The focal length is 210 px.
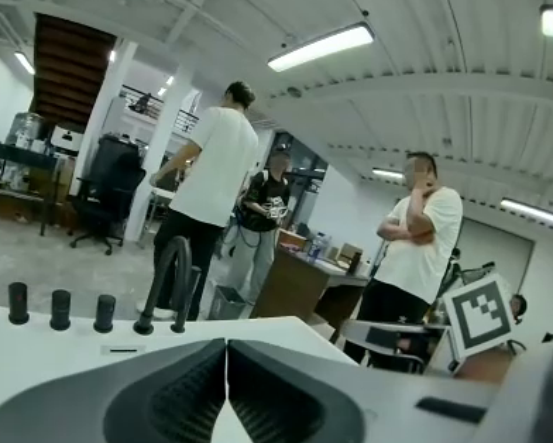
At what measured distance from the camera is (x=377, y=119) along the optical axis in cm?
315.6

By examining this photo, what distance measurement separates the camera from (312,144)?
4472 mm

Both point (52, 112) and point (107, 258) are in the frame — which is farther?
point (52, 112)

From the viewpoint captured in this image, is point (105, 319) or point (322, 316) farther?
point (322, 316)

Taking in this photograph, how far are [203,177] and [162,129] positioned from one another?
1.951 meters

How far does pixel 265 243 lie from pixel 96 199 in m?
2.328

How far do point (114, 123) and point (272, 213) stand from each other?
12.277 feet

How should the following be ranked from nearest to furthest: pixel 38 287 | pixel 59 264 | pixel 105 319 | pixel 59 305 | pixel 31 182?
pixel 59 305, pixel 105 319, pixel 38 287, pixel 59 264, pixel 31 182

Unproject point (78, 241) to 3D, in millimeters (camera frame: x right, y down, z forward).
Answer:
(-2184, 205, 1729)

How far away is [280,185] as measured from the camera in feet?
6.826

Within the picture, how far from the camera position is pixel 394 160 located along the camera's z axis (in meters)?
4.088

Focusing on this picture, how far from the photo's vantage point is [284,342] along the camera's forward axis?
0.707 m

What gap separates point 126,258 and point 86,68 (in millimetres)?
3290

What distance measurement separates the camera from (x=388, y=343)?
0.207 meters

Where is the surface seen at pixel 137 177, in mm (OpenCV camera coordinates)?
(-1641, -570, 2193)

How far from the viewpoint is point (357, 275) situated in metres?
1.714

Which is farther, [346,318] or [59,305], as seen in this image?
[346,318]

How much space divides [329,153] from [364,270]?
361.2cm

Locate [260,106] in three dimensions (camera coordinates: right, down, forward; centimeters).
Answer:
(-21.7, -201.8, 354.3)

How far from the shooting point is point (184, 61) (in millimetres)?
2414

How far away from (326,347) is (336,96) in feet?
9.487

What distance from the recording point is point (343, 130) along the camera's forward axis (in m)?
3.900

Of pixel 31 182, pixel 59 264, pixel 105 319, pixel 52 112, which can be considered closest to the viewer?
pixel 105 319
